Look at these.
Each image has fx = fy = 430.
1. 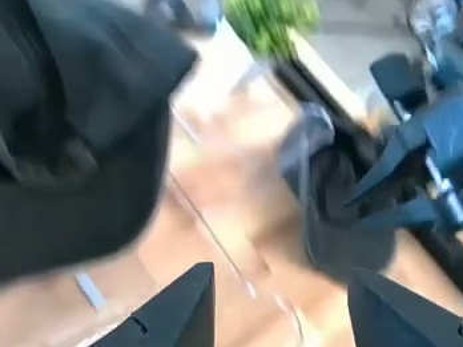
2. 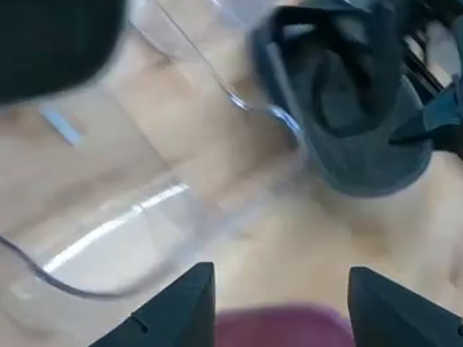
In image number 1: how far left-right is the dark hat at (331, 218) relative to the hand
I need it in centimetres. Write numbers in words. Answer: Right by nine centimetres
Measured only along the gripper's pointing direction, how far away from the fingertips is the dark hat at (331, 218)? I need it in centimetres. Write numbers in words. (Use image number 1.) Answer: Forty centimetres
